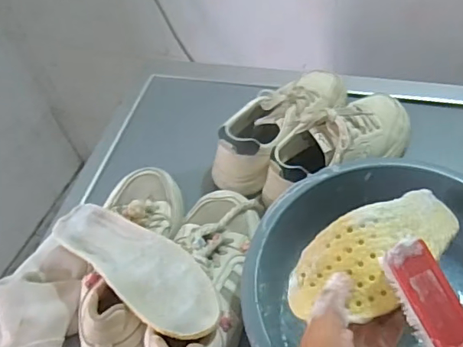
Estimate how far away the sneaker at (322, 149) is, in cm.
67.3
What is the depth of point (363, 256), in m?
0.419
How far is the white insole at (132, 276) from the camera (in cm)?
54.4
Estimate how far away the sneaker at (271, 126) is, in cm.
70.6
